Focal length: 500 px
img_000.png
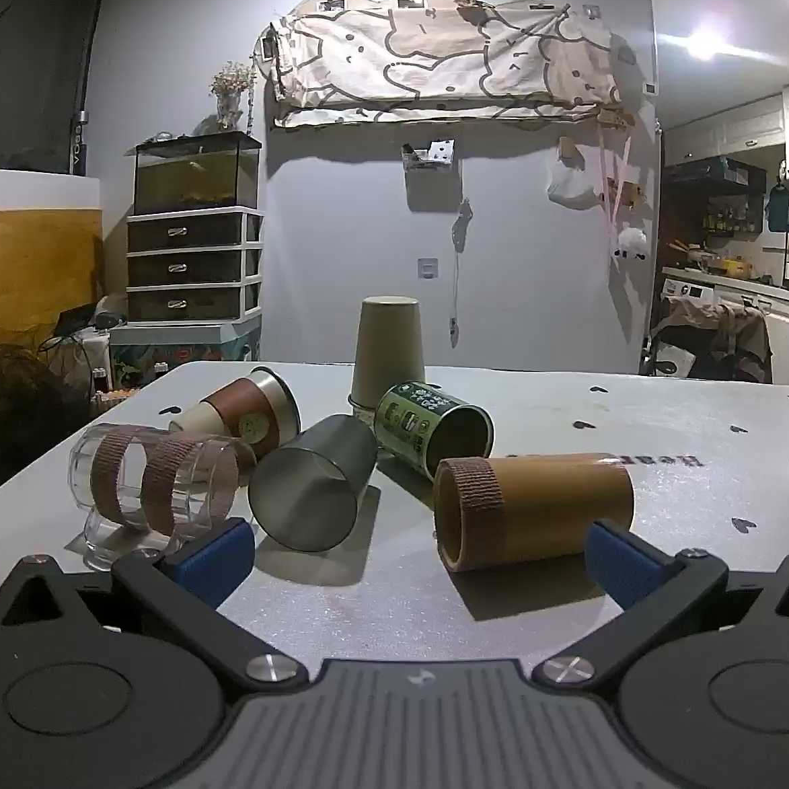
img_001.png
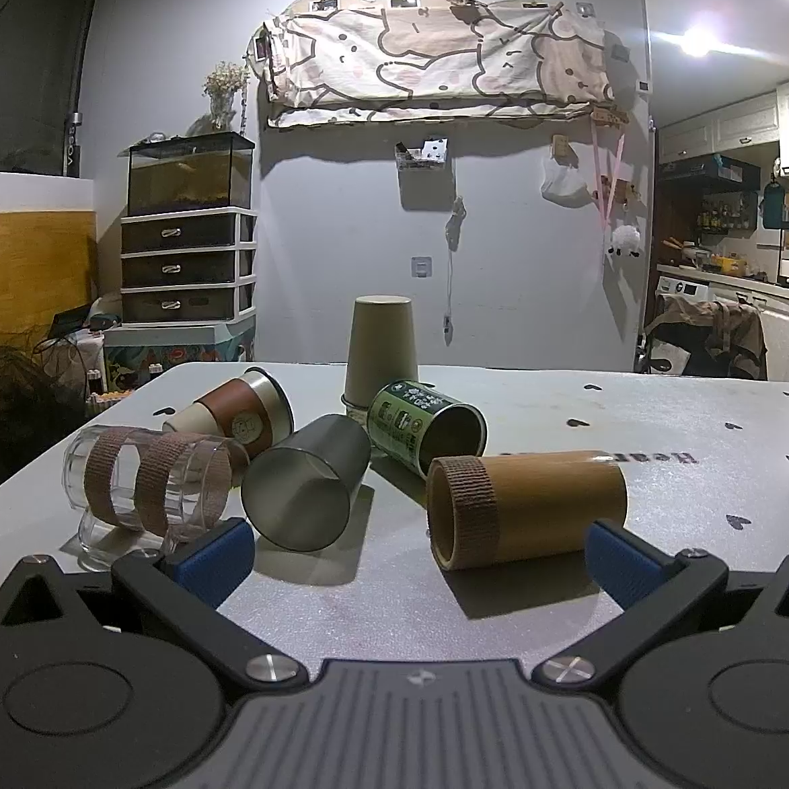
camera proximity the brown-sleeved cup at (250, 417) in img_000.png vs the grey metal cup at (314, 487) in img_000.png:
grey metal cup
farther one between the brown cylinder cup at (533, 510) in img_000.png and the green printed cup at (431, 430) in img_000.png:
green printed cup
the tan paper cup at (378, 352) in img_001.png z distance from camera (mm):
467
